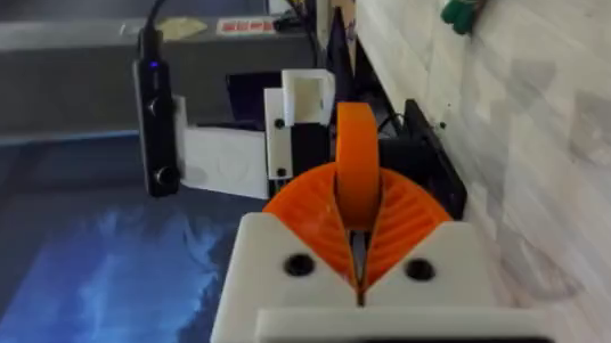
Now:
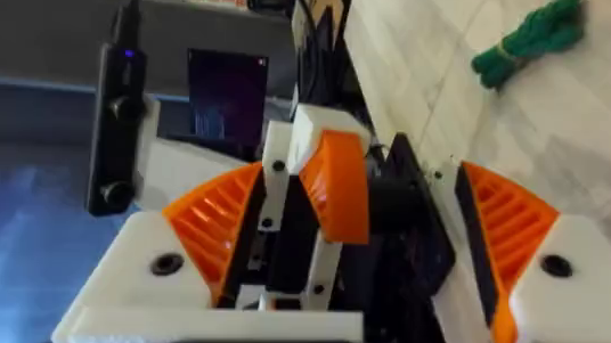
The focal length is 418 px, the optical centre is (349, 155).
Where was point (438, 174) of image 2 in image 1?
[442, 125]
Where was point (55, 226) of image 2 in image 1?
[140, 259]
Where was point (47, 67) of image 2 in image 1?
[110, 120]
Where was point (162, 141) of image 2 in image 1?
[193, 128]
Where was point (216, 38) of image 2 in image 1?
[250, 63]
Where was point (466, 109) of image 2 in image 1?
[452, 60]
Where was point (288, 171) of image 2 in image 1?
[288, 125]
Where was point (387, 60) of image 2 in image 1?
[389, 39]
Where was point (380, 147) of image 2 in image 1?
[396, 116]
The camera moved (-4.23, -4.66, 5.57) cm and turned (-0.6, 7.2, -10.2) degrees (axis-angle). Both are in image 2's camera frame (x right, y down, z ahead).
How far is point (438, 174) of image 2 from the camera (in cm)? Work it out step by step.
Match in image 1: (442, 125)
Lens distortion: small
With the camera's turn undone = (442, 125) rotated by (0.6, -7.2, 10.2) degrees = (393, 133)
Disparity in x = 393 - 438 = -45 px
Pixels from centre = 393 - 349 = 44 px
Depth = (focal length * move right - pixels from centre * move ahead) / disparity = (418 * (-4.23) - 44 * 5.57) / (-45) = (-1768.14 - 245.08) / (-45) = -2013.22 / (-45) = 44.7 cm
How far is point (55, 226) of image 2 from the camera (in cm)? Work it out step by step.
Match in image 1: (140, 259)
Lens distortion: small
With the camera's turn undone = (140, 259) rotated by (0.6, -7.2, 10.2) degrees = (54, 216)
Disparity in y = 216 - 226 = -10 px
Pixels from centre = 216 - 155 = 61 px
Depth = (focal length * move down - pixels from centre * move ahead) / disparity = (418 * (-4.66) - 61 * 5.57) / (-10) = (-1947.88 - 339.77) / (-10) = -2287.65 / (-10) = 228.8 cm
